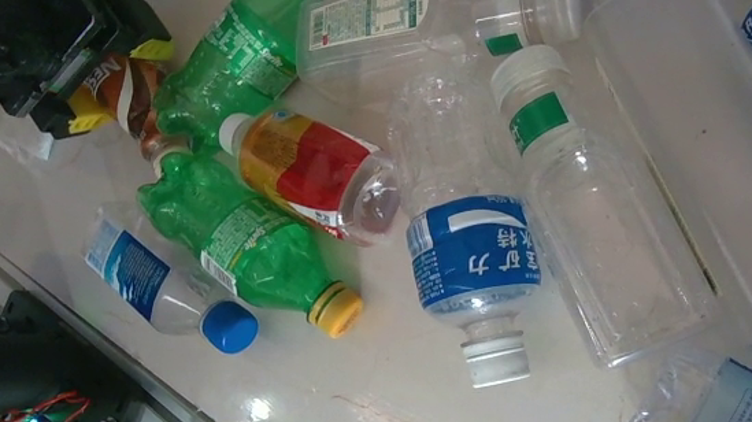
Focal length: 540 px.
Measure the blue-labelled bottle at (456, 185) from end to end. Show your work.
Real size ≈ 16.6 cm
Opposite edges: (430, 74), (503, 382)
Size in the image = sqrt((503 - 430)^2 + (382 - 74)^2) = 317 px
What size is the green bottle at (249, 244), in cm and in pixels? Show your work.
Real size ≈ 15.6 cm
Opposite edges: (159, 179), (354, 320)
Size in the image = sqrt((354 - 159)^2 + (320 - 179)^2) = 241 px
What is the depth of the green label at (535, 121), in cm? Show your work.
Real size ≈ 2.8 cm
Opposite edges: (513, 136), (560, 105)
Size in the image = sqrt((560 - 513)^2 + (136 - 105)^2) = 56 px
Distance from the camera = focal length * real size / size in the image = 540 * 2.8 / 56 = 27.0 cm
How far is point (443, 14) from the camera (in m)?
0.286
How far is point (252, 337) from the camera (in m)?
0.355
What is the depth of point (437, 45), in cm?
29.2
